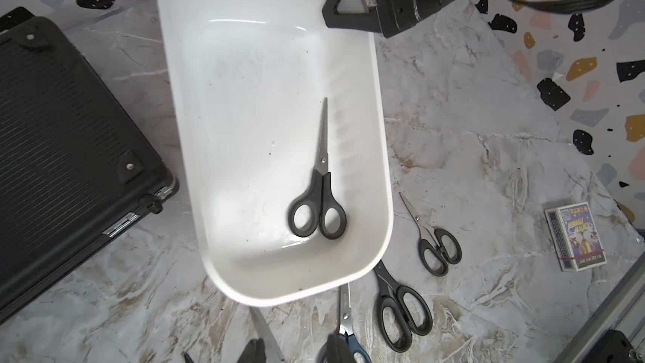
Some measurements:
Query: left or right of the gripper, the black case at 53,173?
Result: Pretty sure it's left.
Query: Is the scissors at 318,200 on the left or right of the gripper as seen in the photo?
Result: That's right.
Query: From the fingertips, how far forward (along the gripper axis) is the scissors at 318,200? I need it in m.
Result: Around 0.186 m forward.
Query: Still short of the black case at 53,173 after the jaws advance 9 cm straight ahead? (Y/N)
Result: Y.
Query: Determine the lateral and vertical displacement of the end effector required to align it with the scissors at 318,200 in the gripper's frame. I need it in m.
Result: Shift 0.022 m right and 0.034 m down.
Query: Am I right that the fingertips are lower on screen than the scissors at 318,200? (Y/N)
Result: Y.
